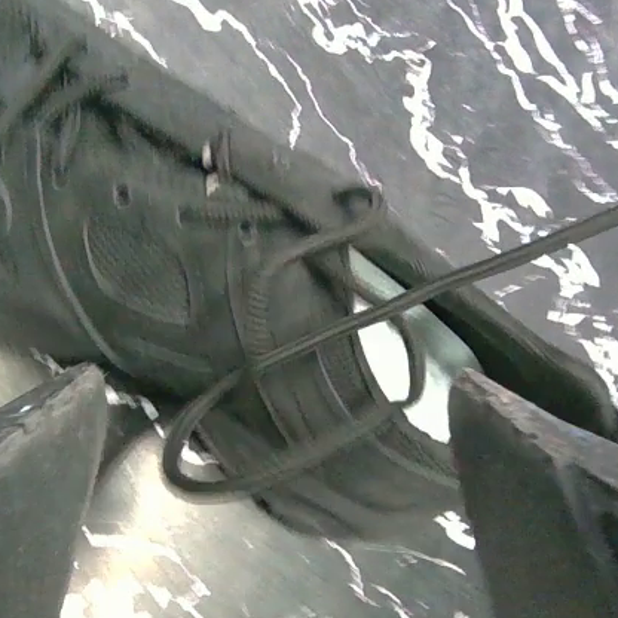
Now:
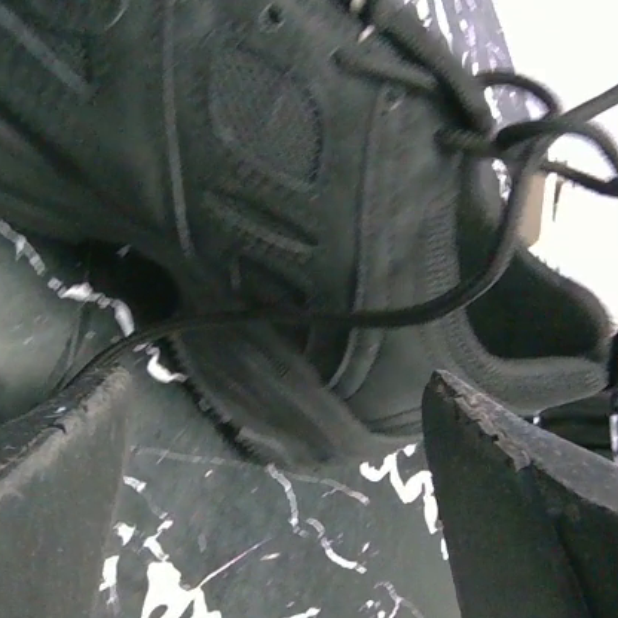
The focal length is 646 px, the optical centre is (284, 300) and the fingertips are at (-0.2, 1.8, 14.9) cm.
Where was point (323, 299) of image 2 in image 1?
[241, 400]
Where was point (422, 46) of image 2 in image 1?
[265, 185]
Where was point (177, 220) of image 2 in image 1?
[105, 354]
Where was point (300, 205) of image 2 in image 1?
[185, 336]
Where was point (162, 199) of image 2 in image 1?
[88, 341]
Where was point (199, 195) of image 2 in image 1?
[112, 336]
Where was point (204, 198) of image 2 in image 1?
[116, 338]
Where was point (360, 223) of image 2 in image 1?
[239, 342]
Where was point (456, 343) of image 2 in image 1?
[392, 435]
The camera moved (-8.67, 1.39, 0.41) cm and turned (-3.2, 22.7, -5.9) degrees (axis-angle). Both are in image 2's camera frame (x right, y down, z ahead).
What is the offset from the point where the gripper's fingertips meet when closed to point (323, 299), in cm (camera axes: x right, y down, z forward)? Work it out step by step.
In image 1: (241, 400)
Lens distortion: small
Without the rotation = (241, 400) rotated by (3.2, -22.7, 5.9) degrees = (-46, 353)
Shift in x = -46 - 323 = -369 px
Pixels from centre = -46 - 284 = -330 px
Depth = (focal length × move right - pixels from centre × move ahead) / shift = (646 × (-8.67) - (-330) × 0.41) / (-369) = (-5600.82 - (-135.3)) / (-369) = -5465.52 / (-369) = 14.8 cm
Right of the camera = (x - centre x) × depth / focal length = (323 - 284) × 14.8 / 646 = 0.9 cm
Down from the camera = (y - centre y) × depth / focal length = (299 - 300) × 14.8 / 646 = 0.0 cm
Offset = (right, down, depth) - fingertips = (0.9, 0.0, 14.8) - (-0.2, 1.8, 14.9) = (1.1, -1.8, -0.1) cm
Between the fingers? maybe
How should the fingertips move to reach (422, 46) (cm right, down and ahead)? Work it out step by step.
In image 1: (265, 185)
Lens distortion: small
Without the rotation = (265, 185) rotated by (3.2, -22.7, 5.9) degrees = (6, 119)
Shift in x = 6 - 422 = -416 px
Pixels from centre = 6 - 284 = -278 px
Depth = (focal length × move right - pixels from centre × move ahead) / shift = (646 × (-8.67) - (-278) × 0.41) / (-416) = (-5600.82 - (-113.98)) / (-416) = -5486.84 / (-416) = 13.2 cm
Right of the camera = (x - centre x) × depth / focal length = (422 - 284) × 13.2 / 646 = 2.8 cm
Down from the camera = (y - centre y) × depth / focal length = (46 - 300) × 13.2 / 646 = -5.2 cm
Offset = (right, down, depth) - fingertips = (2.8, -5.2, 13.2) - (-0.2, 1.8, 14.9) = (3.0, -7.0, -1.7) cm
Between the fingers? no
